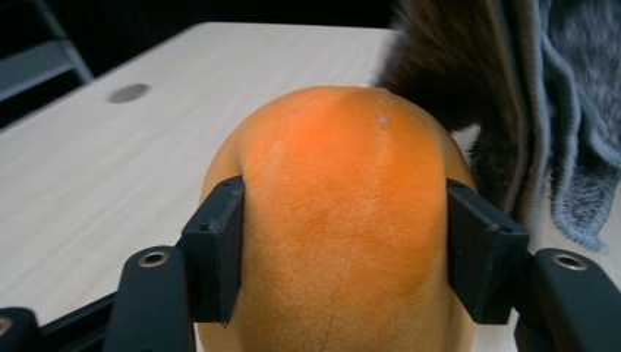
camera-to-spot at pixel (19, 126) distance ... 36.6 cm
the spot at pixel (440, 288) distance from viewpoint ... 8.1 cm
the spot at pixel (71, 88) depth value ... 173.2 cm
the spot at pixel (363, 289) observed depth ... 7.6 cm
shallower of the spot at pixel (46, 172) and the spot at pixel (49, 330) ... the spot at pixel (49, 330)
the spot at pixel (49, 330) ↔ the spot at pixel (19, 126) distance ... 43.2 cm
distance camera to the spot at pixel (312, 269) ... 7.8 cm
